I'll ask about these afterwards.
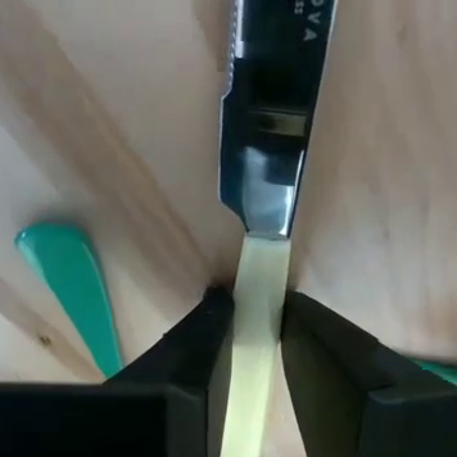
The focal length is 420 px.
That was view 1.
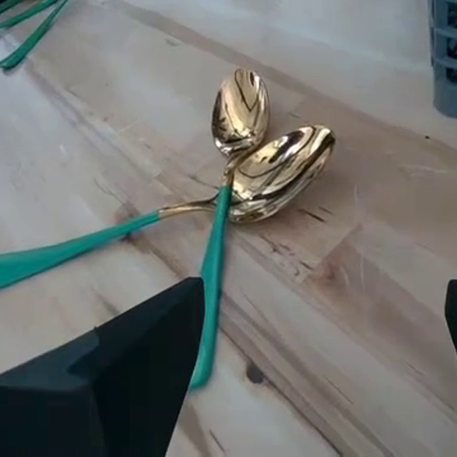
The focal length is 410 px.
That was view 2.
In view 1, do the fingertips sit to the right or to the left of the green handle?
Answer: Right.
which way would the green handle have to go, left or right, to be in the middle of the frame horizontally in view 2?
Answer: Right.
